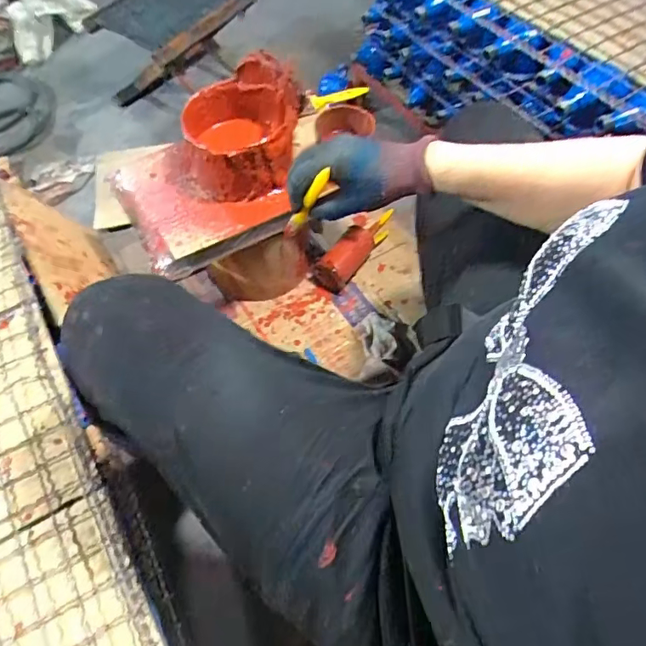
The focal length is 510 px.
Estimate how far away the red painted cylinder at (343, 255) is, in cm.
102.3
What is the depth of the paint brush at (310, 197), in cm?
54.3
